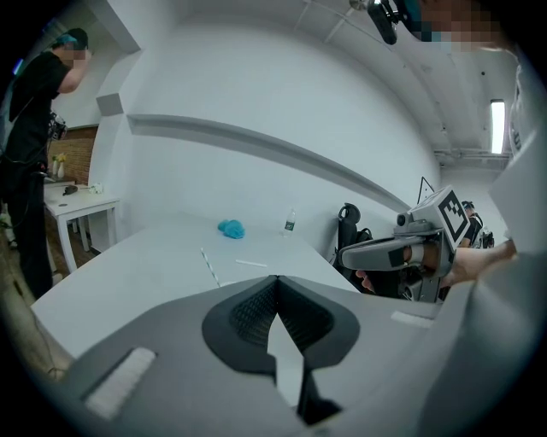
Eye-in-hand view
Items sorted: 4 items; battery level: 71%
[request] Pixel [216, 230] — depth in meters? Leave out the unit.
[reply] 0.7
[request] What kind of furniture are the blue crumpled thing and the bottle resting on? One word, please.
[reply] Table
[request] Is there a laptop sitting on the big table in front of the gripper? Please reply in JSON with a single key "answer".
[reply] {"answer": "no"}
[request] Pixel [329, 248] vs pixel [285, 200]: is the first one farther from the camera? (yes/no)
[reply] Yes.
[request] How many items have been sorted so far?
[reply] So far, 4 items have been sorted.
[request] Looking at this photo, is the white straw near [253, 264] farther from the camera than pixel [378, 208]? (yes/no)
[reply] No.
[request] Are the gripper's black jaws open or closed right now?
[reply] Slightly open
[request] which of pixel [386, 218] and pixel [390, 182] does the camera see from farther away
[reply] pixel [386, 218]
